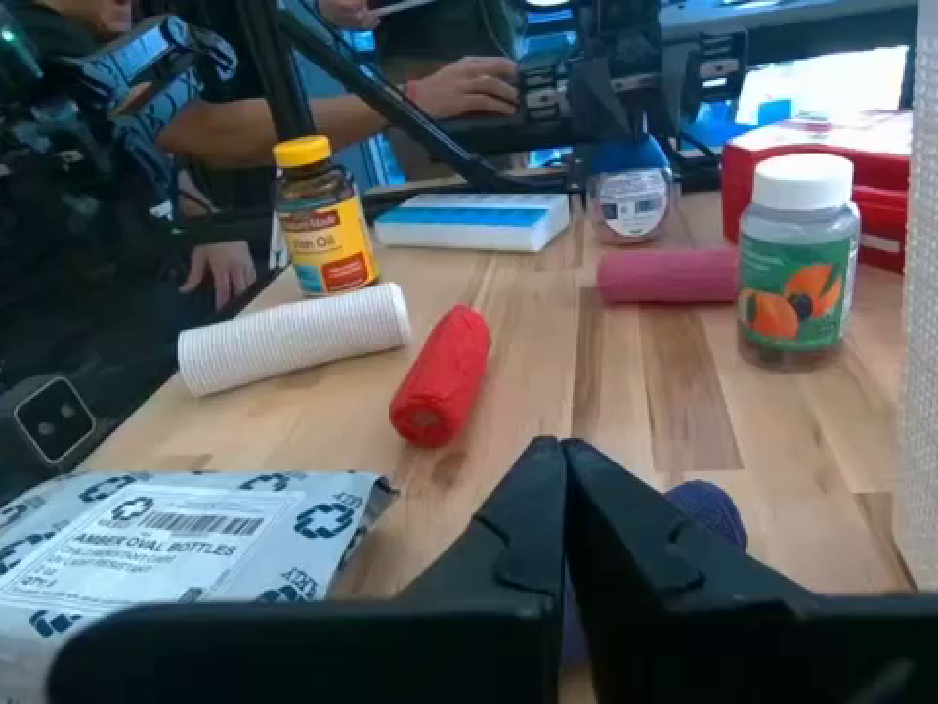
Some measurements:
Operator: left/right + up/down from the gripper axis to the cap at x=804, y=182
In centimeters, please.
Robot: Right: 14.4 centimeters, up: 2.3 centimeters
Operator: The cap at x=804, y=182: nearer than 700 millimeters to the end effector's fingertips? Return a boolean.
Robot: True
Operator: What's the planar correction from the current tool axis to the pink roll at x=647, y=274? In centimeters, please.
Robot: Right: 9.0 centimeters, down: 5.4 centimeters
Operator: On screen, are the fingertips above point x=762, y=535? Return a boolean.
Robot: True
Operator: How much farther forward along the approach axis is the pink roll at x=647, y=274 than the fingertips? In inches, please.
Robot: 14.2 inches
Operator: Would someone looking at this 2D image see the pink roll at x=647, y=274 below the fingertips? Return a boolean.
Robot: False
